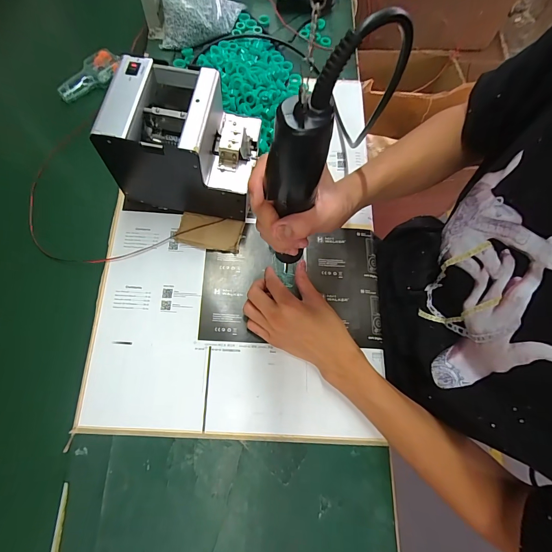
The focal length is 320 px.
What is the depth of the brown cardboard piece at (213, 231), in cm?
48.4
